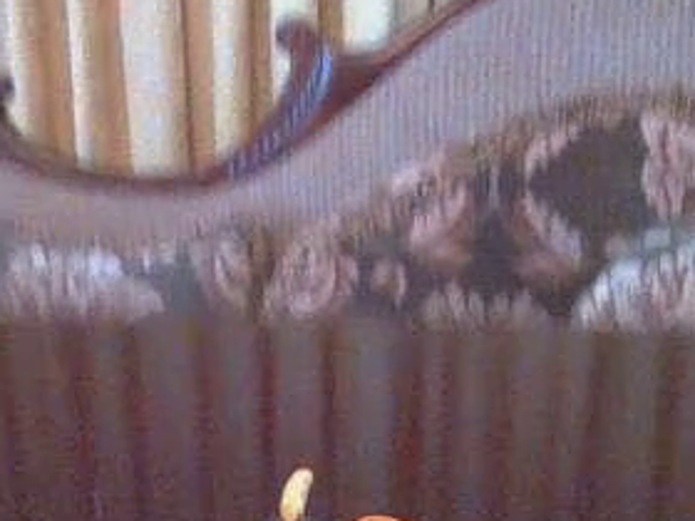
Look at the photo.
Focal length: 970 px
I'd like the distance from the camera to pixel column 43, row 256.
(a) 46cm
(b) 156cm
(c) 85cm

(b)

I'd like the distance from the camera to pixel column 398, row 192.
(a) 151cm
(b) 102cm

(a)

I'd like the distance from the camera to pixel column 433, row 35.
(a) 395cm
(b) 258cm
(c) 169cm

(c)

I'd like the distance from the camera to pixel column 534, row 70.
(a) 560cm
(b) 162cm
(c) 301cm

(b)

I'd like the distance from the camera to pixel column 242, row 395.
(a) 23cm
(b) 44cm
(c) 12cm
(d) 6cm

(b)

I'd like the distance from the camera to pixel column 172, row 380.
(a) 21cm
(b) 46cm
(c) 100cm

(b)

For this image, determine the depth of pixel column 544, row 289.
(a) 242cm
(b) 143cm

(b)

